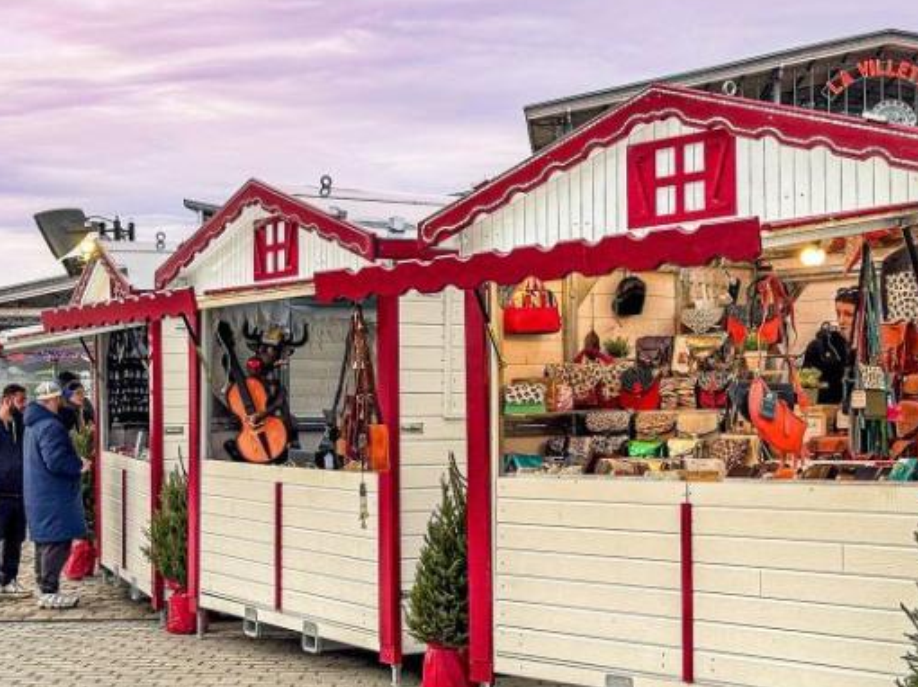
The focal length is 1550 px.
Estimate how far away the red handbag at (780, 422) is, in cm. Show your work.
Endpoints: (747, 392), (803, 451)
True span ≈ 38.2 cm
Apparent span = √((803 - 747)² + (451 - 392)²) = 81 px
Distance from the camera = focal length × true span / apparent span = 1550 × 38.2 / 81 = 731.0 cm
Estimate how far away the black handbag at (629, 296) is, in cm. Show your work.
Endpoints: (628, 274), (628, 317)
True span ≈ 24.7 cm
Apparent span = 317 - 274 = 43 px
Distance from the camera = focal length × true span / apparent span = 1550 × 24.7 / 43 = 890.3 cm
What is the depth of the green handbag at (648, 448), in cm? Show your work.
Endpoints: (626, 448), (665, 448)
True span ≈ 19.8 cm
Apparent span = 665 - 626 = 39 px
Distance from the camera = focal length × true span / apparent span = 1550 × 19.8 / 39 = 786.9 cm
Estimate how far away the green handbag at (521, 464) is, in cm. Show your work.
Endpoints: (504, 462), (543, 462)
True span ≈ 20.1 cm
Apparent span = 543 - 504 = 39 px
Distance from the camera = focal length × true span / apparent span = 1550 × 20.1 / 39 = 798.8 cm
